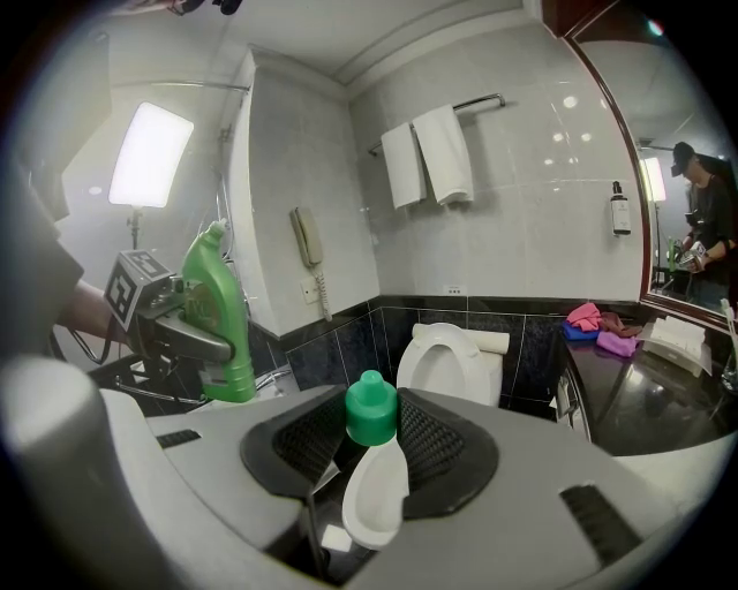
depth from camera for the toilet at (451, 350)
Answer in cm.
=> That's 54.6 centimeters.
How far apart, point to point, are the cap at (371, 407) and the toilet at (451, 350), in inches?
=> Estimated: 21.3 inches.
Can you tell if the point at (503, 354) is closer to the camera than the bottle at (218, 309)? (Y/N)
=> N
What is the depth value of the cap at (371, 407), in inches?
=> Its depth is about 3.7 inches.
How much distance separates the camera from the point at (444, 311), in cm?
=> Approximately 74.5 centimeters.
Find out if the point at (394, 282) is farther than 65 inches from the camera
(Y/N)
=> N
